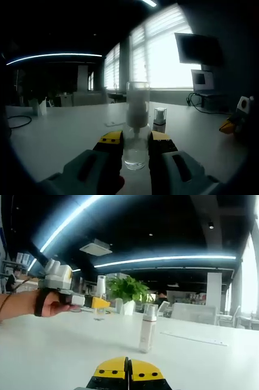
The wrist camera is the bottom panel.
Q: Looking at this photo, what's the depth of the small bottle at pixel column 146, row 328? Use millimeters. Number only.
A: 289
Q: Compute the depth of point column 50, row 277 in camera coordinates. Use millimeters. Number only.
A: 269
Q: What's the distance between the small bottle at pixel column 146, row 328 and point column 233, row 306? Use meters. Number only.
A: 5.292
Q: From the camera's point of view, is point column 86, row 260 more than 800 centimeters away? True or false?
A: false
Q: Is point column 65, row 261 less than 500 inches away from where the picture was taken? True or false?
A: true
